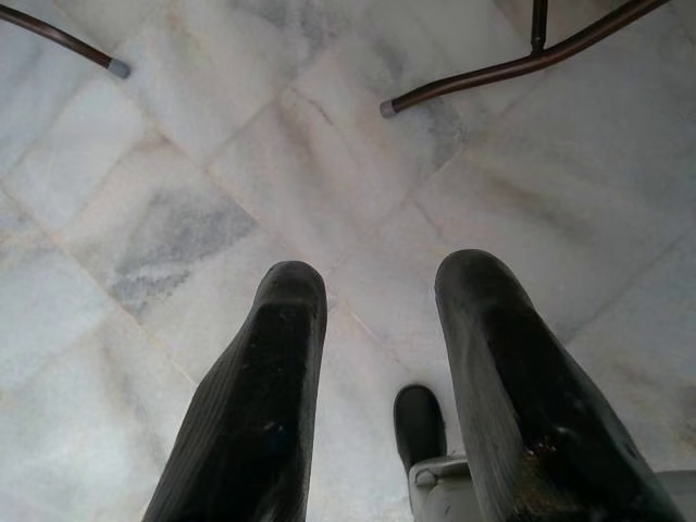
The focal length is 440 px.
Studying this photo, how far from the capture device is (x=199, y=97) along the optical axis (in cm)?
74.7

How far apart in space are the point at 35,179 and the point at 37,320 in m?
0.240

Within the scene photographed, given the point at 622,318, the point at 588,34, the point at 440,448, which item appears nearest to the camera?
the point at 588,34

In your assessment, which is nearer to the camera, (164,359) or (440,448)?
(440,448)

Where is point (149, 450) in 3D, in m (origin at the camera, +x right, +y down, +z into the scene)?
(-0.317, 0.287, 0.679)

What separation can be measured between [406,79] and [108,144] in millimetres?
516

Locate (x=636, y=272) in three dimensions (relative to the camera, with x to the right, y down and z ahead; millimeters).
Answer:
(426, 12, 666)

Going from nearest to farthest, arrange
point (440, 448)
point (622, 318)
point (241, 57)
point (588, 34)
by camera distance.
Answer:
point (588, 34) < point (440, 448) < point (622, 318) < point (241, 57)

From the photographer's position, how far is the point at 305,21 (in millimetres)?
753

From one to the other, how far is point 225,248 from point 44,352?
34.0cm

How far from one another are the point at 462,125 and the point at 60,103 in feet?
2.286

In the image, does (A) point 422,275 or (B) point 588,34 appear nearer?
(B) point 588,34

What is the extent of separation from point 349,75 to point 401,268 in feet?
1.098

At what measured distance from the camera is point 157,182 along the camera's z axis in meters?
0.730

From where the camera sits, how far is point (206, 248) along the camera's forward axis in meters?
0.710

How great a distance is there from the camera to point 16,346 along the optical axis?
713 mm

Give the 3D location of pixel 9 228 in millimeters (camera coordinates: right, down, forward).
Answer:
(-584, -61, 740)

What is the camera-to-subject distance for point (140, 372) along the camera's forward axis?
2.274 ft

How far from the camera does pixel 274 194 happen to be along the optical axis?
0.714 metres

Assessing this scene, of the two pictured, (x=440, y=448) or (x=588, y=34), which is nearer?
(x=588, y=34)

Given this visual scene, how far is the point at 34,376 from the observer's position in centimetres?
70.5

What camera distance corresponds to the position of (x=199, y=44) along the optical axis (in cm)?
76.2

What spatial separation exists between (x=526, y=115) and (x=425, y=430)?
20.07 inches
